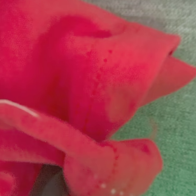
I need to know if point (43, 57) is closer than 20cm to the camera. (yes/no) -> Yes.
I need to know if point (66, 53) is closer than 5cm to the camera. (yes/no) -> No.
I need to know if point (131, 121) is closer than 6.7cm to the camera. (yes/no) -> No.
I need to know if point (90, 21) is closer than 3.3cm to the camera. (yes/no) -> No.
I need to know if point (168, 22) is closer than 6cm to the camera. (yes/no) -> No.
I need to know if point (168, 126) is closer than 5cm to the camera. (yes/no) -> No.
